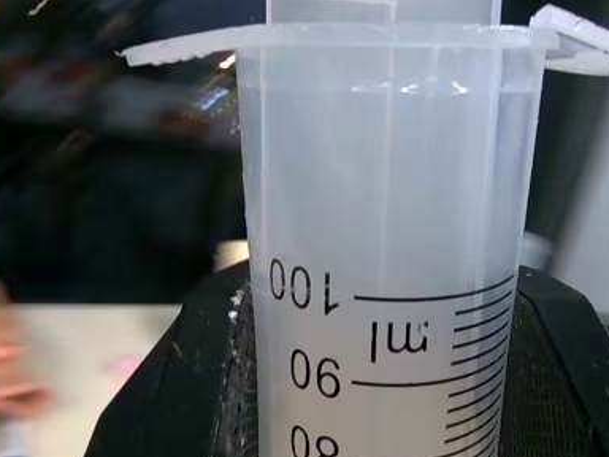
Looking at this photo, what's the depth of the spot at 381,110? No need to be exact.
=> Estimated at 7 centimetres.
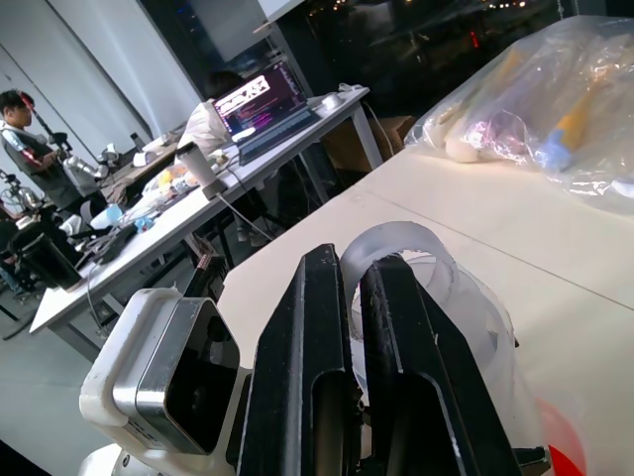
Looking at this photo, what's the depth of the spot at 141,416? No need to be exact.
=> Estimated at 11 centimetres.
